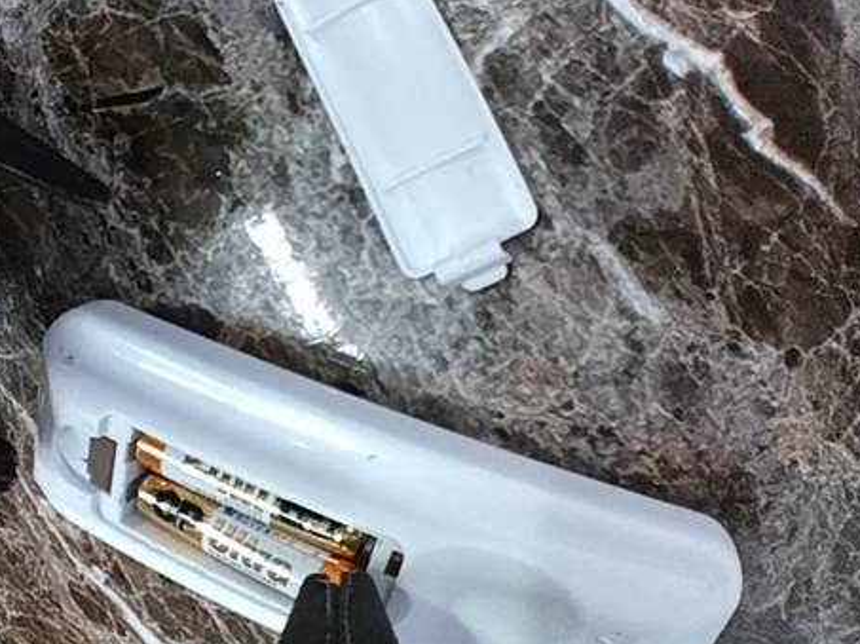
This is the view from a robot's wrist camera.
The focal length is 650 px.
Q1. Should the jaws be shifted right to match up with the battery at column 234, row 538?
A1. no

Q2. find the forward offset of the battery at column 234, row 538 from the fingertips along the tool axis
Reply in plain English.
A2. The axial distance from the jaws to the battery at column 234, row 538 is 11mm.

